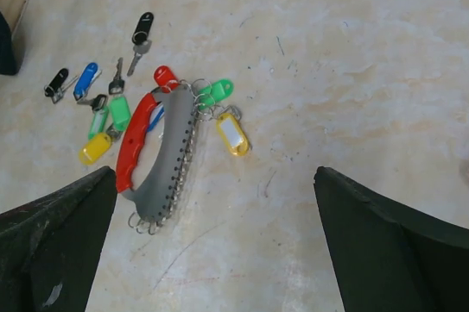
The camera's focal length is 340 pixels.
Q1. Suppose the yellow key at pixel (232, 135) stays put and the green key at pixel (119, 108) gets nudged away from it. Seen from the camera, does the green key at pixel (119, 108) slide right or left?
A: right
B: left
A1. B

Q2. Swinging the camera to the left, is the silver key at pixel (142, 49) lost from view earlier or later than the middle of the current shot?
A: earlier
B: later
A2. B

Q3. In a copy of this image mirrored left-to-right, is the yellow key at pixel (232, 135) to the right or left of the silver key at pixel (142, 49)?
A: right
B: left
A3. B

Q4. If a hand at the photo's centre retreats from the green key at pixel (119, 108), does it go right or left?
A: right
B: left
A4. A

